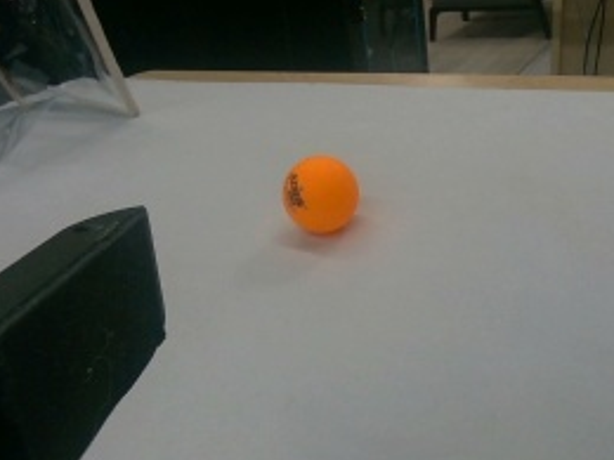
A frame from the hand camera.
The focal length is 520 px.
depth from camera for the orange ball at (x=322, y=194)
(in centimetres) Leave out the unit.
25.4

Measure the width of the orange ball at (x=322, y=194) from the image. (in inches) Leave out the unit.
1.5

